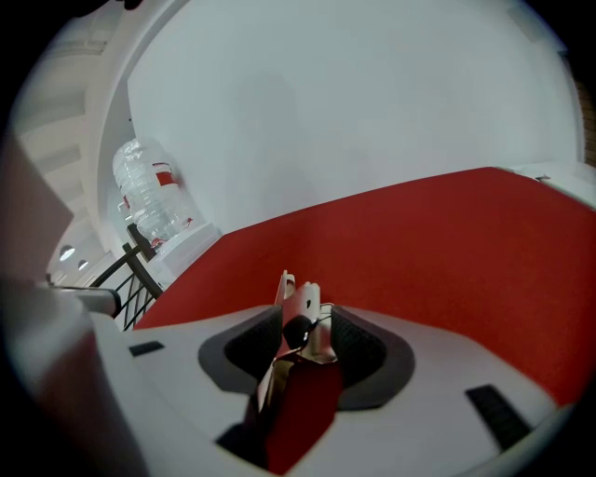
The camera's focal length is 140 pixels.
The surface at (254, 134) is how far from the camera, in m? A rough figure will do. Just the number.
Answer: 0.40
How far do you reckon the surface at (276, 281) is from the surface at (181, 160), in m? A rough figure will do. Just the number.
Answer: 0.71
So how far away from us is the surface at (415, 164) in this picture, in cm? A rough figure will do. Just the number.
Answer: 34
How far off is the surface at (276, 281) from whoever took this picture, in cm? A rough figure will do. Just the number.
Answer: 21
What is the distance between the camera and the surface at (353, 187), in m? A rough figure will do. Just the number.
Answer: 0.42
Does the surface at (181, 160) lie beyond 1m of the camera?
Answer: no
